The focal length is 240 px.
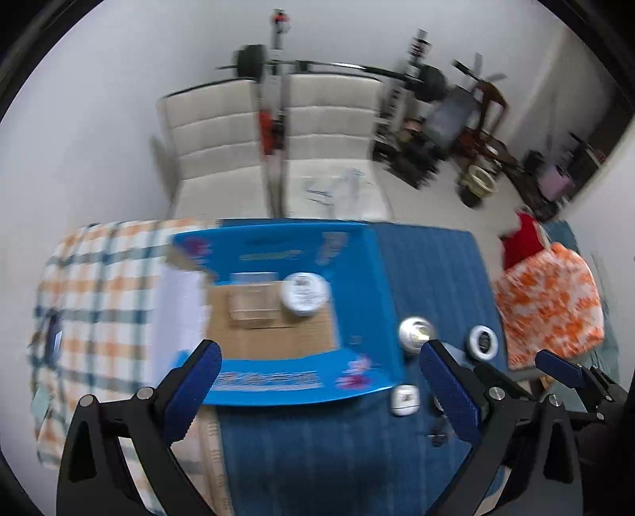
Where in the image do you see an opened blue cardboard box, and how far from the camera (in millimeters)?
[357,286], 380 millimeters

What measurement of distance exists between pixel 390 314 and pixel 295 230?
189 millimetres

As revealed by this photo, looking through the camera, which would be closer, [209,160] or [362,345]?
[362,345]

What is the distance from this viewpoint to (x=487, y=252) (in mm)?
1472

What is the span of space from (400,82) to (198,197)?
1.73 m

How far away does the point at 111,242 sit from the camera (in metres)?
0.45

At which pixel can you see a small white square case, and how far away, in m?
(404,395), 0.363 m

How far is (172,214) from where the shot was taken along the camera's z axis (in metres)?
0.88

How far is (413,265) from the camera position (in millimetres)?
493

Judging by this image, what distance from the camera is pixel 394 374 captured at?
0.29 metres

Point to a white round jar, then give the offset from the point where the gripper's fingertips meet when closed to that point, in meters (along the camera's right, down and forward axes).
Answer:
[304, 294], offset (-0.023, 0.005, 0.266)

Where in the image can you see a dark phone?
[52,337]

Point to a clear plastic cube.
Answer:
[252, 302]

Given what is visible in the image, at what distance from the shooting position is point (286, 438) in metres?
0.33

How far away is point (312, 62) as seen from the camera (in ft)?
4.04

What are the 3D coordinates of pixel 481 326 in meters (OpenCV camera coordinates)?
(0.340, 0.120, 0.421)

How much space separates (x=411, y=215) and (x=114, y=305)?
1620 millimetres

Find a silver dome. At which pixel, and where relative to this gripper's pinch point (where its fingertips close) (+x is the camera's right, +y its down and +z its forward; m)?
(415, 332), offset (0.163, 0.070, 0.250)

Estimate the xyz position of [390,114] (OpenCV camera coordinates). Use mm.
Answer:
(625, -1369, 1767)

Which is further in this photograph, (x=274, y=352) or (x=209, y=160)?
(x=209, y=160)

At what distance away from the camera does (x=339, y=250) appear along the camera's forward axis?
40.6 centimetres

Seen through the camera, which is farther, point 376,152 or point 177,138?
point 376,152

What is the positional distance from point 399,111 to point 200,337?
82.34 inches
